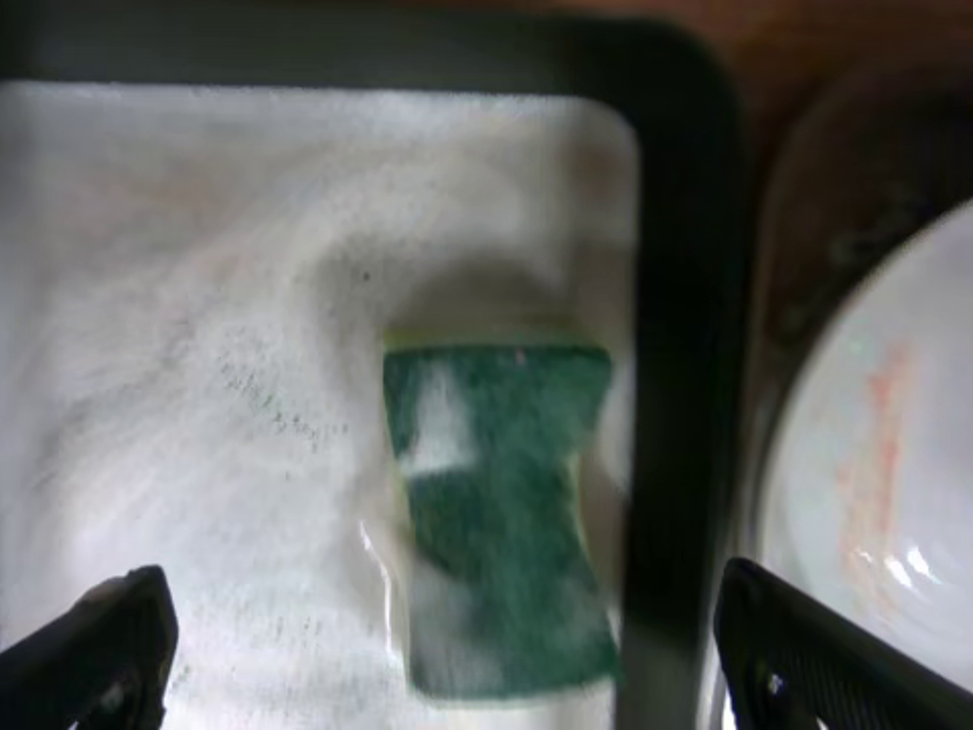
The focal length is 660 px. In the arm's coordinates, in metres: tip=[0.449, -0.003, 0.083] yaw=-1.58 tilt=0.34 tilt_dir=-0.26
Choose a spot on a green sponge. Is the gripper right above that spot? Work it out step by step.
Green sponge: at (491, 404)
Going straight down, the gripper lands at: (422, 480)
Error right in the image: about 0.016 m
Error up in the image: about 0.018 m
Image right, in the arm's axes = (cos(yaw), sin(yaw)) = (cos(-1.58), sin(-1.58)) = (-0.009, -1.000)
Image up, in the arm's axes = (-sin(yaw), cos(yaw)) = (1.000, -0.009)
Move = error right * image right + error up * image up = 0.016 * (-0.009, -1.000) + 0.018 * (1.000, -0.009) = (0.018, -0.016) m
Goal = tip + move = (0.449, -0.003) + (0.018, -0.016) = (0.467, -0.019) m
Distance to move = sqrt(0.018^2 + (-0.016)^2) = 0.024 m
Lined up (within 0.02 m)? 0.024 >= 0.02, so no
